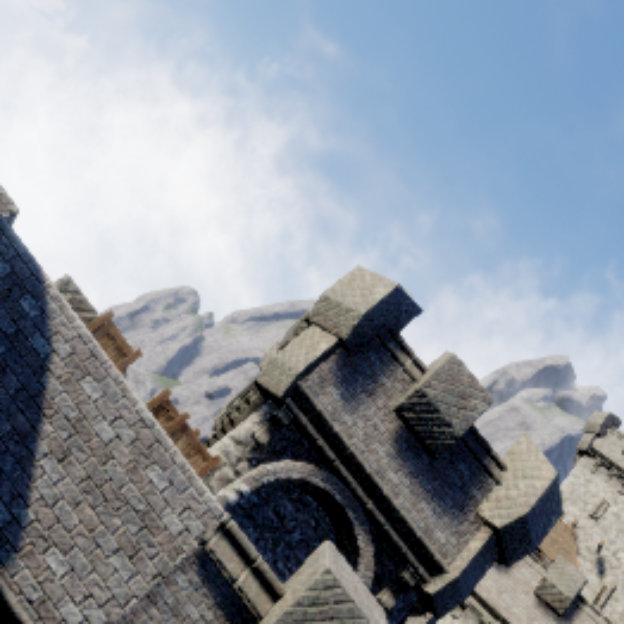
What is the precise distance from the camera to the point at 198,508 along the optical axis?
442 inches

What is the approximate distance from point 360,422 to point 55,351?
7306 millimetres

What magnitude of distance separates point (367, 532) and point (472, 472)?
2.59 m

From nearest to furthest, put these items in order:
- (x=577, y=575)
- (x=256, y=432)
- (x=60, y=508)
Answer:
(x=60, y=508)
(x=256, y=432)
(x=577, y=575)

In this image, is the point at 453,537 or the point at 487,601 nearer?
the point at 453,537

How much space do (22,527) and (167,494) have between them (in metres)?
1.78

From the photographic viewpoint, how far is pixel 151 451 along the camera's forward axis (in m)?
11.3

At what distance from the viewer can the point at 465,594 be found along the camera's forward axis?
54.7ft

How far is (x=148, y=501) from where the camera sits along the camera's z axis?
11.1 metres

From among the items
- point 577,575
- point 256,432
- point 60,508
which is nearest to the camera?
point 60,508

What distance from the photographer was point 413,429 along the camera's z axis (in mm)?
16685

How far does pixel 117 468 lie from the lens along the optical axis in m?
11.1

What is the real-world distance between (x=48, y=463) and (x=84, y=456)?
438mm

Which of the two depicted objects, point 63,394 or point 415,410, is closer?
point 63,394

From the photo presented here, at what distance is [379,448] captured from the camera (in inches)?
654

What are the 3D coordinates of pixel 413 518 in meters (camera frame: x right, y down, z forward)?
(2.15, 4.01, 16.43)

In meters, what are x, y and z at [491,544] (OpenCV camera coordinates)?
(3.83, 4.64, 16.75)

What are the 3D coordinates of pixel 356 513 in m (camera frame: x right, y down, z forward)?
(0.99, 3.87, 16.37)

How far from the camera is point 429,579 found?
53.4 feet

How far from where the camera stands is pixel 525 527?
54.7 ft

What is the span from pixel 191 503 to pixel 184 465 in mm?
503

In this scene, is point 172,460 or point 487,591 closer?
point 172,460

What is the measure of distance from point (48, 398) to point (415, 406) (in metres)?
8.07
